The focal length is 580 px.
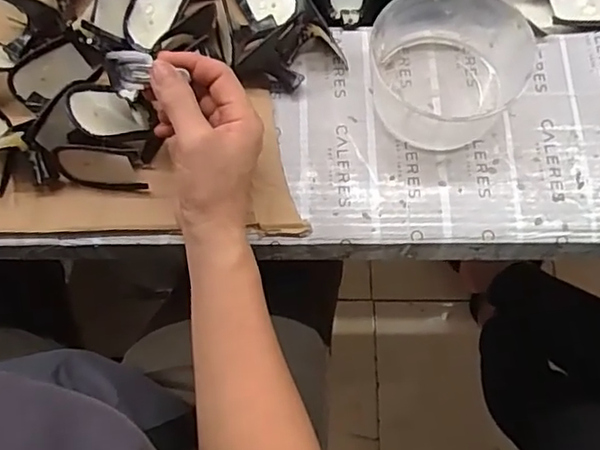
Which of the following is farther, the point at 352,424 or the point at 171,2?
the point at 352,424

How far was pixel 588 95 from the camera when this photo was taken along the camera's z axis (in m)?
0.483

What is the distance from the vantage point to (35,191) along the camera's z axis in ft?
1.483

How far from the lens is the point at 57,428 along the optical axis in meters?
0.262

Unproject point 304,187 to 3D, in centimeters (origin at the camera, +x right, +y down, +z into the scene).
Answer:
(0.4, -2.9, 45.9)

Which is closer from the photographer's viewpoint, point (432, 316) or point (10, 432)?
point (10, 432)

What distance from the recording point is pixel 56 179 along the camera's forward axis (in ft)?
1.477

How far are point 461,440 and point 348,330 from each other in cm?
31.2

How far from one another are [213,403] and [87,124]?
0.701 ft

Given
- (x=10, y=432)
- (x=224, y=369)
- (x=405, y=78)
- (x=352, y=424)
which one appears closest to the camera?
(x=10, y=432)

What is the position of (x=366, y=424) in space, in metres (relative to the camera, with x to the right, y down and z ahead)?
(0.136, 0.408, 1.201)

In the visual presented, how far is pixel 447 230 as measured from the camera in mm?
447

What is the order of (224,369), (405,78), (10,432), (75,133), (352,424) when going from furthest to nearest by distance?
(352,424)
(405,78)
(75,133)
(224,369)
(10,432)

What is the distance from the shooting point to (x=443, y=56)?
490 millimetres

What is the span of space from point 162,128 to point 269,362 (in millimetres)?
186

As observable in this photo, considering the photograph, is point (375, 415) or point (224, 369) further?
point (375, 415)

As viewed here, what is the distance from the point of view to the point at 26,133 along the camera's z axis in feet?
1.373

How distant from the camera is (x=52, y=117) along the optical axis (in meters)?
0.437

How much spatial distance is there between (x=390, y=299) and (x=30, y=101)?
92.7 centimetres

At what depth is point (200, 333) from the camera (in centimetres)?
39.1

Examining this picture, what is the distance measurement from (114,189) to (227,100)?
0.119 m

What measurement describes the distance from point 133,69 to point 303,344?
0.948 ft

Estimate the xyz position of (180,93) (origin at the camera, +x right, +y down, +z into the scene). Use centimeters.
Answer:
(-7.8, -8.6, 37.9)
